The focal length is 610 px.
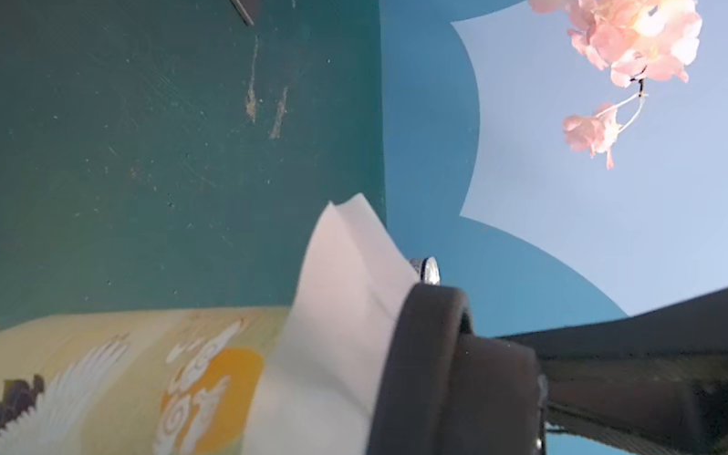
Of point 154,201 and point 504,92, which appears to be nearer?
point 154,201

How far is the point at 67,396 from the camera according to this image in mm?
114

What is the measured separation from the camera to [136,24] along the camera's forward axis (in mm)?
277

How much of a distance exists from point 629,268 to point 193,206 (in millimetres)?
493

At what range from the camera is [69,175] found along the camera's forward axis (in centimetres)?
24.3

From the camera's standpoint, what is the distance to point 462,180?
694mm

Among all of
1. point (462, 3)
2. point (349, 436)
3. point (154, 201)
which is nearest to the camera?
point (349, 436)

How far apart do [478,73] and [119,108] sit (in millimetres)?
474

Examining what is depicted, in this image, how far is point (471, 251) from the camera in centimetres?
70.5

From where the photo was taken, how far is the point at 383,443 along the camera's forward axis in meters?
0.089

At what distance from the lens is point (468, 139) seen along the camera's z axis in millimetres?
684

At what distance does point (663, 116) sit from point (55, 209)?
1.916ft

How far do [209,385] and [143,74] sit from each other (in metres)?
0.219

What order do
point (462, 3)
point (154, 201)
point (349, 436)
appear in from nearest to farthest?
1. point (349, 436)
2. point (154, 201)
3. point (462, 3)

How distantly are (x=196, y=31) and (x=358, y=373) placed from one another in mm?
278

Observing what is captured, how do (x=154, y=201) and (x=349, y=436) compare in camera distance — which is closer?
(x=349, y=436)

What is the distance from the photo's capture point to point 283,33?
429 mm

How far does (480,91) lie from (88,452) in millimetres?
616

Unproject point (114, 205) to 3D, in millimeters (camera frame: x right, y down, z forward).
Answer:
(-116, -9, 270)

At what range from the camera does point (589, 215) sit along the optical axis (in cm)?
67.1

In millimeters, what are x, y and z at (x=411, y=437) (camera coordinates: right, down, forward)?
(6, 26, 89)

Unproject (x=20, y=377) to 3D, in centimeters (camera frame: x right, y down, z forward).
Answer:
(-7.2, 2.9, 12.2)
